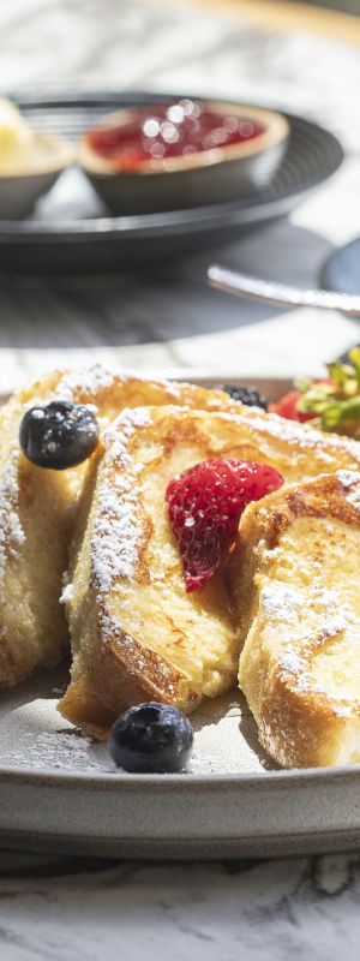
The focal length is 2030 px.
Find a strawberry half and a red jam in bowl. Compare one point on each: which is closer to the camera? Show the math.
Strawberry half: pixel (213, 511), depth ≈ 40.1 cm
Red jam in bowl: pixel (169, 133), depth ≈ 72.5 cm
Comparison: 40.1 < 72.5
Answer: strawberry half
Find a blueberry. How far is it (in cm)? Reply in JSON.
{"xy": [151, 739], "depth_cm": 35.5}
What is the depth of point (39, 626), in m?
0.40
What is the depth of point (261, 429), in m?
0.43
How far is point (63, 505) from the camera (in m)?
0.42
